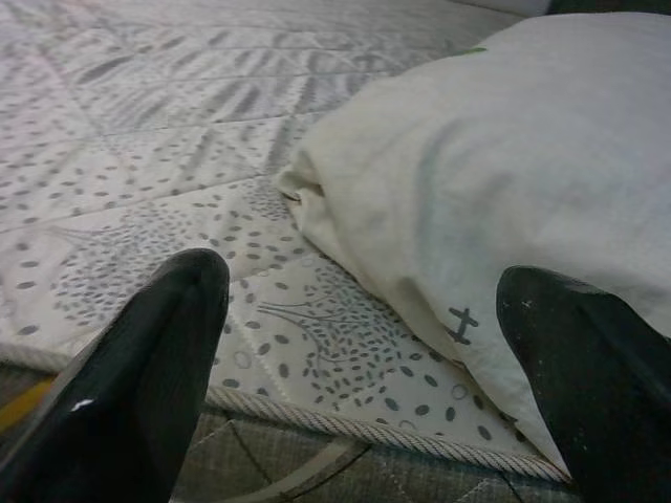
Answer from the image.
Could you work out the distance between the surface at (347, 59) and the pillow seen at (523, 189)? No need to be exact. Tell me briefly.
Best guess: 537 mm.
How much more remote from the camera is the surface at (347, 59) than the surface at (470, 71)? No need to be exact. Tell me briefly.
by 395 mm
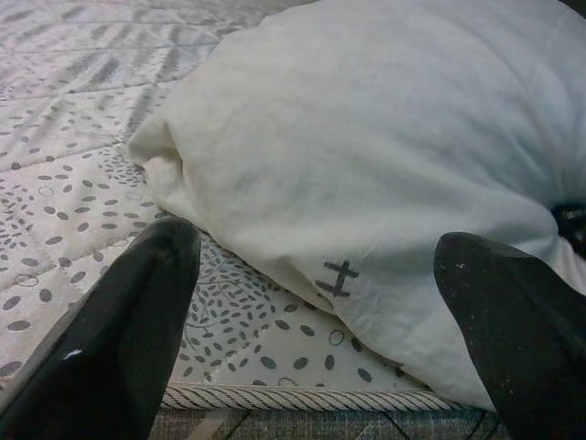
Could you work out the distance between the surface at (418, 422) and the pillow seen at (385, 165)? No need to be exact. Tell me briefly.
Best guess: 136 mm.
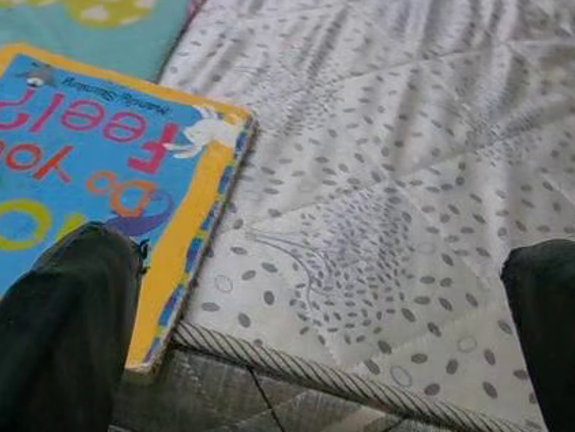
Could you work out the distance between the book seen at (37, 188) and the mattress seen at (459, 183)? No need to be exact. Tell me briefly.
Best guess: 248 mm.
